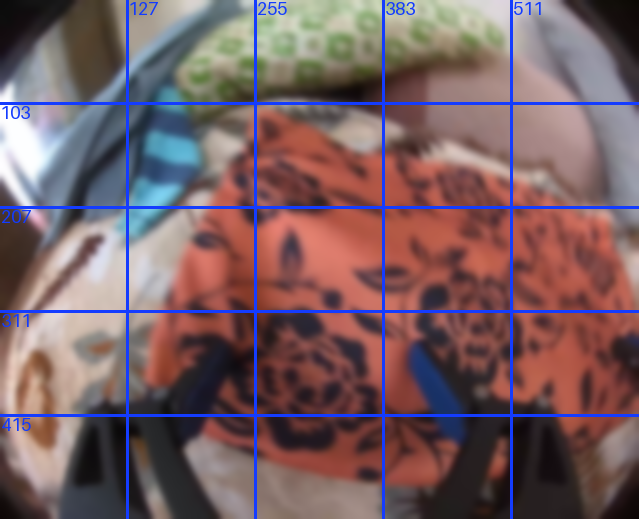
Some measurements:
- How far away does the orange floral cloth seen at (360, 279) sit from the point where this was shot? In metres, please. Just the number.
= 0.130
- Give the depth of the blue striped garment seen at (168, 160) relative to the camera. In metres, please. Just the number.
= 0.245
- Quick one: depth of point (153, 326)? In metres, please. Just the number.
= 0.148
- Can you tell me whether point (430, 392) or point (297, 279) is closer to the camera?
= point (430, 392)
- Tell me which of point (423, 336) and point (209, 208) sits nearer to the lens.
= point (423, 336)
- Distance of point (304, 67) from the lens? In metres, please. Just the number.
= 0.238
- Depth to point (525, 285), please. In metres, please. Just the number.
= 0.123
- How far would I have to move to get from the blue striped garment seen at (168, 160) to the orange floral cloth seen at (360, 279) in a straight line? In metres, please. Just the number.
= 0.285
